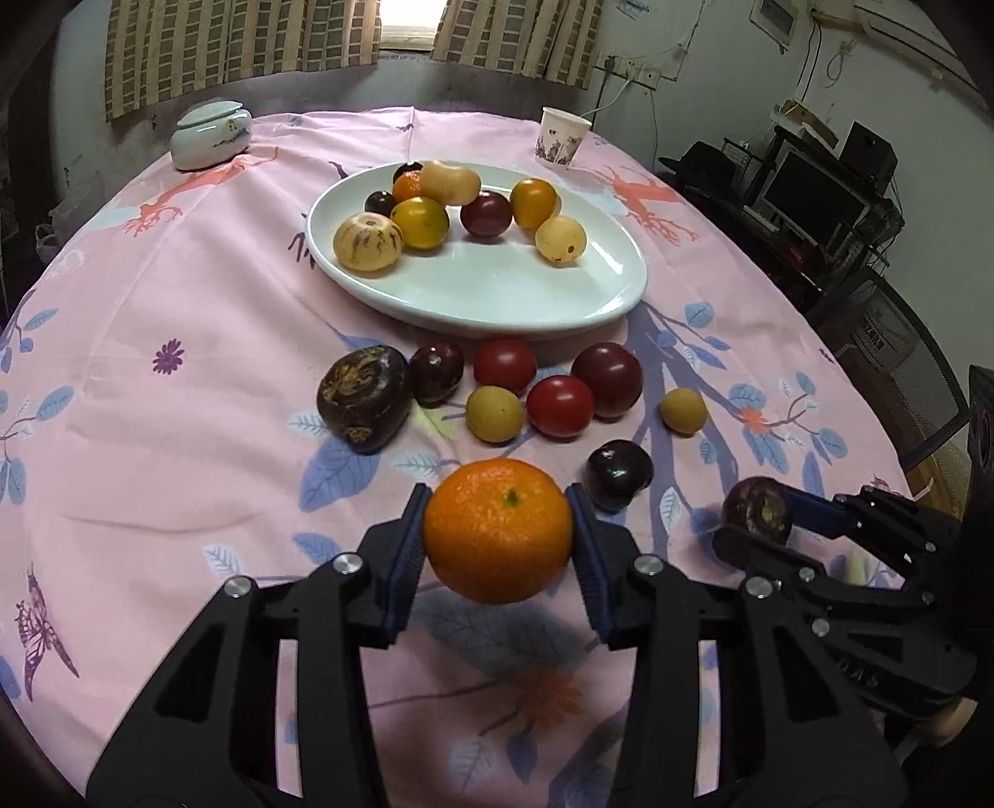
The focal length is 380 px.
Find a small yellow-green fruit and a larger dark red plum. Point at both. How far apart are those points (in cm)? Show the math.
Small yellow-green fruit: pixel (493, 414), depth ~ 17.0 cm
Larger dark red plum: pixel (607, 379), depth ~ 18.7 cm
Offset in the image plane ~ 6.0 cm
Depth offset = 18.7 - 17.0 = 1.7 cm
Straight-line distance = sqrt(offset in the image plane**2 + depth offset**2) = sqrt(6.0**2 + 1.7**2) = 6.2 cm
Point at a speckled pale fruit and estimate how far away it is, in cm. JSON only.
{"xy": [367, 241], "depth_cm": 20.8}
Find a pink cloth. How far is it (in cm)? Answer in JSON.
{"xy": [205, 386], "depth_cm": 16.3}
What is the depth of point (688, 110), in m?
1.000
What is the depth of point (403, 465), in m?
0.163
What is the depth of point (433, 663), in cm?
11.2
